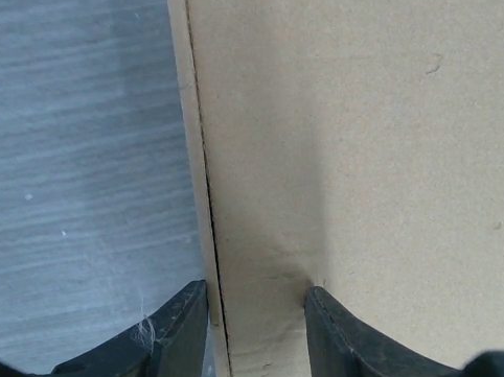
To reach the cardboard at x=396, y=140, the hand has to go right.
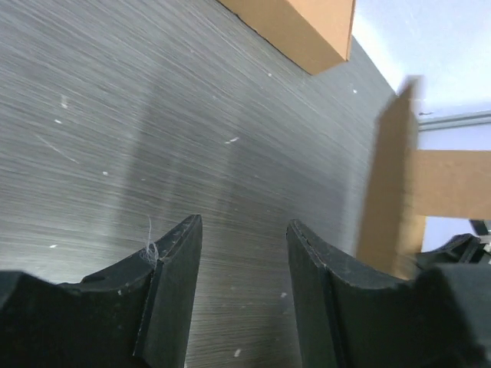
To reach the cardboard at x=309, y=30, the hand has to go right.
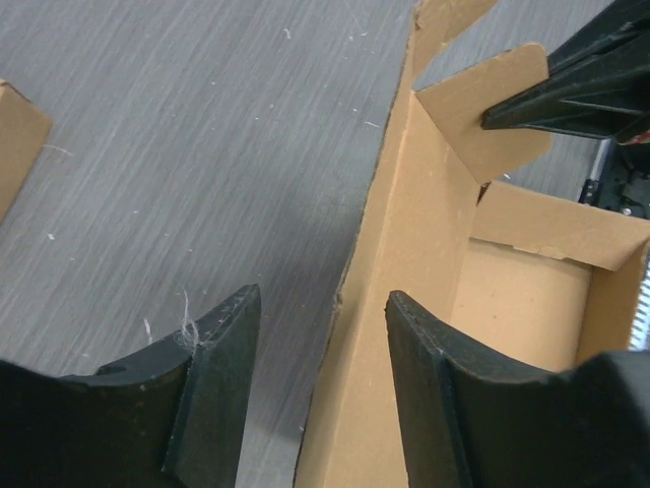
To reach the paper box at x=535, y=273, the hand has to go right.
